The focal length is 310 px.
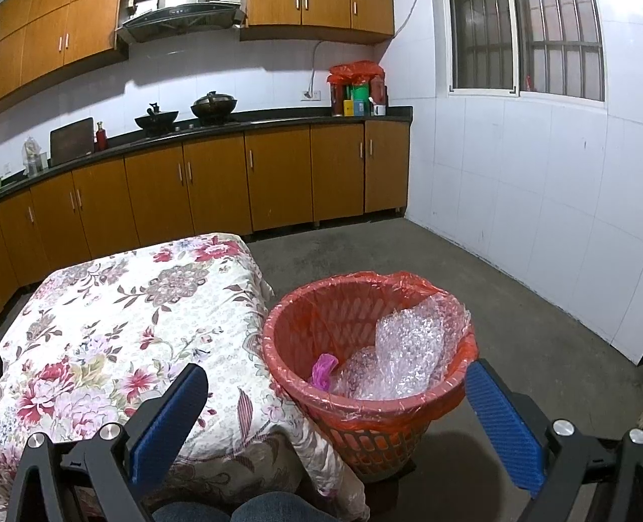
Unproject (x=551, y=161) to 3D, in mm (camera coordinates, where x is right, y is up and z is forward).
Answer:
(1039, 473, 1078)

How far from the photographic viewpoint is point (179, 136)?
62.13 inches

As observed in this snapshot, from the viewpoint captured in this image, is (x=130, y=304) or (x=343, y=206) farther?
(x=343, y=206)

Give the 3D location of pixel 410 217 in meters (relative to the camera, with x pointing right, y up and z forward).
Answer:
(0.677, 0.333, 2.279)

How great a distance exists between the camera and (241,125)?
5.517 feet

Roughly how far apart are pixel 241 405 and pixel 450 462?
0.640 metres

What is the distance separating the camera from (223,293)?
18.98 inches

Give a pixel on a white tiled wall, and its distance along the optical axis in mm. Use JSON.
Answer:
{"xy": [563, 210], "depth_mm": 1070}

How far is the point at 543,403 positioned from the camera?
0.721 meters

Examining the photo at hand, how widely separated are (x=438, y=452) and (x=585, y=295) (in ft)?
3.314

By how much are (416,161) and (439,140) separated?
0.295m

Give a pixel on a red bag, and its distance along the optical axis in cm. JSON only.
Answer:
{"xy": [443, 411], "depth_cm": 29.1}

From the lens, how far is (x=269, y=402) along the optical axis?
0.961 ft

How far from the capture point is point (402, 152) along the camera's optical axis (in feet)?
6.908

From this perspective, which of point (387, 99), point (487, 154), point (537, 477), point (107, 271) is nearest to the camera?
point (537, 477)

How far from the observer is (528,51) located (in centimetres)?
112.7

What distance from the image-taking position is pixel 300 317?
1.524 ft

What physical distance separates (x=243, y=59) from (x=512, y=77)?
1.872 meters

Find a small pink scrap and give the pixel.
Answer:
[323,369]

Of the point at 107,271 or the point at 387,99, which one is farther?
the point at 387,99
